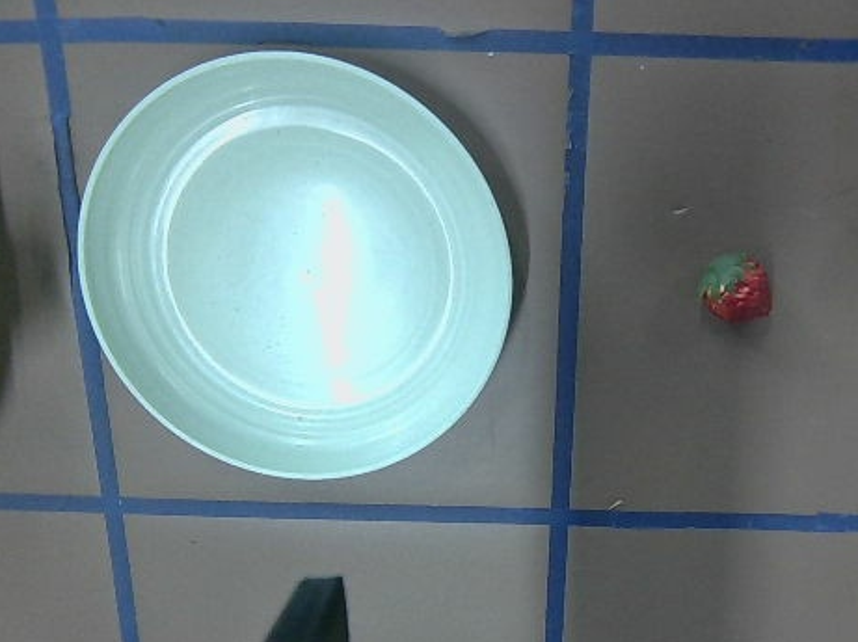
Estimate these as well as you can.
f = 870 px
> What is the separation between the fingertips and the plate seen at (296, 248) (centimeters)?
30.5 centimeters
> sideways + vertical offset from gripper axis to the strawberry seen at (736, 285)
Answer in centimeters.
7.0 centimeters right, 3.1 centimeters up
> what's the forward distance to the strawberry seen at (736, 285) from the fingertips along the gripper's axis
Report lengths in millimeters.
255 millimeters
